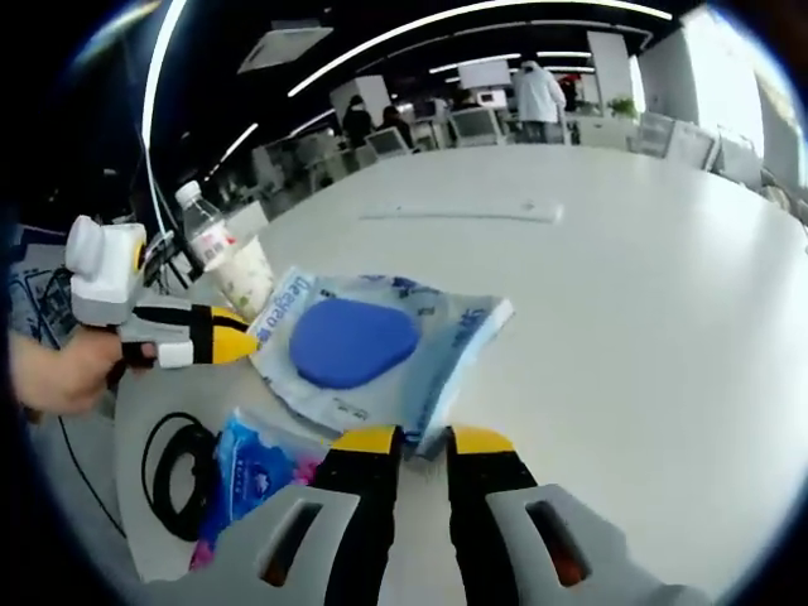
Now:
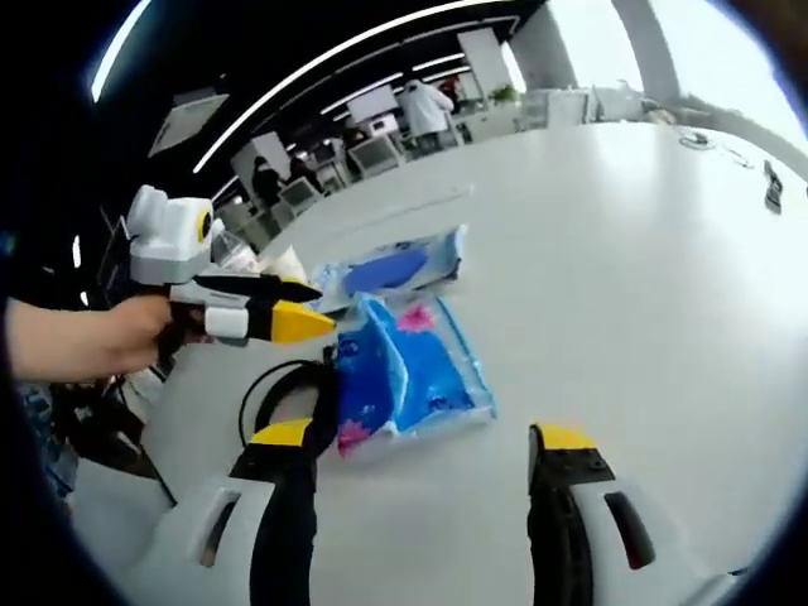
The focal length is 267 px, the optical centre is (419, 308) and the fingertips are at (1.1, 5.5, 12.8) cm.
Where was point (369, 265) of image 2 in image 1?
[340, 306]
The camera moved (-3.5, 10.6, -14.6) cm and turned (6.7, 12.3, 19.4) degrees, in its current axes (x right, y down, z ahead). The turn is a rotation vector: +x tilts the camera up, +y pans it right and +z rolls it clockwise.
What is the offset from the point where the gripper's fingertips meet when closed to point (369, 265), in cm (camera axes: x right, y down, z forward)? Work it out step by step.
In image 1: (340, 306)
Lens distortion: small
Corrected for the turn = (340, 306) rotated by (-6.7, -12.3, -19.4) degrees = (282, 378)
Disparity in y = 378 - 265 = 113 px
Pixels from centre = 378 - 308 = 70 px
Depth = (focal length · move down - pixels from centre · move ahead) / disparity = (267 · 10.6 - 70 · (-14.6)) / 113 = (2830.2 - (-1022)) / 113 = 3852.2 / 113 = 34.1 cm
Right of the camera = (x - centre x) · depth / focal length = (369 - 419) · 34.1 / 267 = -6.4 cm
Down from the camera = (y - centre y) · depth / focal length = (265 - 308) · 34.1 / 267 = -5.5 cm
Offset = (right, down, depth) - fingertips = (-6.4, -5.5, 34.1) - (1.1, 5.5, 12.8) = (-7.5, -11.0, 21.3) cm
Is that point where the fingertips would close? no
